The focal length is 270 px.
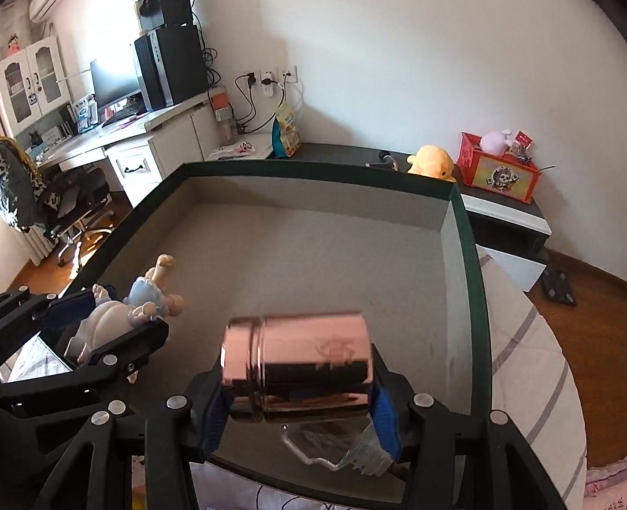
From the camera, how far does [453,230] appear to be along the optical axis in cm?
20.1

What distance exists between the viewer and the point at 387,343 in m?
0.168

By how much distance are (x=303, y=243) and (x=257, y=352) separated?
15.8cm

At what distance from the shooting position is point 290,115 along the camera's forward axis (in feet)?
3.562

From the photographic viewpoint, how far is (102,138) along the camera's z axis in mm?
816

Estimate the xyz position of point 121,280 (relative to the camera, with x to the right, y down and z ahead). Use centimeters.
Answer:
(-17.0, 1.8, 19.7)

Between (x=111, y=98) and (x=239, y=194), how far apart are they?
158.4 centimetres

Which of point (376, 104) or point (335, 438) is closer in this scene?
point (335, 438)

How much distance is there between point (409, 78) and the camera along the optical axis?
89.5 centimetres

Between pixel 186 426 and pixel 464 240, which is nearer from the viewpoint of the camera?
pixel 186 426

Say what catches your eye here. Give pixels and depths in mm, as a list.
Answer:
- tin (298, 368): 86 mm

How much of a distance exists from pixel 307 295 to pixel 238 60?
128.7 centimetres

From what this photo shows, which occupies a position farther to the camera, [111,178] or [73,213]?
[111,178]

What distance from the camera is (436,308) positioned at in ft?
0.607

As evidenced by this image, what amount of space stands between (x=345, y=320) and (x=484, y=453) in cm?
6.9

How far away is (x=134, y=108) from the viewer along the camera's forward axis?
1.084m

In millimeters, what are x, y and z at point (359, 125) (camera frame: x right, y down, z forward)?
(209, -581, 1110)

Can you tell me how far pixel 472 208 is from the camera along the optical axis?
2.700 feet
